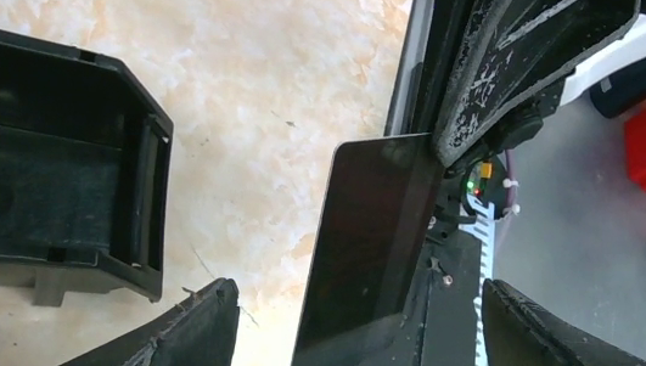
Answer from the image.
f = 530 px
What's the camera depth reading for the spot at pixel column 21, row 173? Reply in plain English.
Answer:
327 mm from the camera.
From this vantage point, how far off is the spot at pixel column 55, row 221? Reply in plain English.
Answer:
It's about 323 mm away.
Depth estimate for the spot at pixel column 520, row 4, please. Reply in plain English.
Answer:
It's 144 mm away.
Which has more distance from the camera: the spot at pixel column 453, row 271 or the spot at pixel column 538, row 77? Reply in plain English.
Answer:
The spot at pixel column 453, row 271 is farther.
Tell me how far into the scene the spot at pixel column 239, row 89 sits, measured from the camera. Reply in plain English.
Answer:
Somewhere near 435 mm.
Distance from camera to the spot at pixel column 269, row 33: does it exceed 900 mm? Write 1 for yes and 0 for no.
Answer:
0
